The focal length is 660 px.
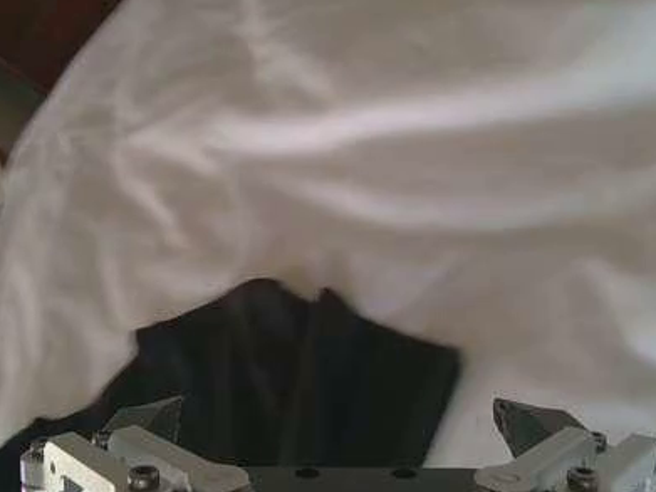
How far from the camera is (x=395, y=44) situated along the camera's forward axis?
45.7 cm

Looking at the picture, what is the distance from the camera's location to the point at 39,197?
1065mm

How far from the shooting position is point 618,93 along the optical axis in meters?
0.306

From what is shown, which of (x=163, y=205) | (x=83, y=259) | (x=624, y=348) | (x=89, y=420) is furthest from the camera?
(x=83, y=259)

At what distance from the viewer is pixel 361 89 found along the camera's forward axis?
45.8 centimetres

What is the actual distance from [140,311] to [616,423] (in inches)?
17.15

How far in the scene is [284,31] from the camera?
603 millimetres

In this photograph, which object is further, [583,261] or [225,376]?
[225,376]

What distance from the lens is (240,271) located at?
0.489 metres

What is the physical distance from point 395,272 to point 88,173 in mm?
675

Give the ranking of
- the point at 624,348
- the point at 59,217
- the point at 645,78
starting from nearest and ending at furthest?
the point at 624,348
the point at 645,78
the point at 59,217

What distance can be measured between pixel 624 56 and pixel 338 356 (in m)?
0.205

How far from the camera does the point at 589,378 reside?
25.5 centimetres

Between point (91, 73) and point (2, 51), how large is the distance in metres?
1.894

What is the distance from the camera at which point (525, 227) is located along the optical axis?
31.6 cm

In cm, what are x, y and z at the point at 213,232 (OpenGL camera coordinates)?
(-9.6, 1.1, -54.9)

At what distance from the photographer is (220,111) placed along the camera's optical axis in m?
0.637

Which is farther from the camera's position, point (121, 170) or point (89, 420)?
point (121, 170)

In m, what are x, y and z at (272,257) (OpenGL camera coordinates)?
(-0.040, -0.009, -0.470)

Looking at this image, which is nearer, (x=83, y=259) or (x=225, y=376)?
(x=225, y=376)

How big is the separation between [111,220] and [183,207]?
0.183m

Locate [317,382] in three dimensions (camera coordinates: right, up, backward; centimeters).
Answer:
(-0.6, -7.4, -35.5)

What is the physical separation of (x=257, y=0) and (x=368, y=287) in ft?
1.496
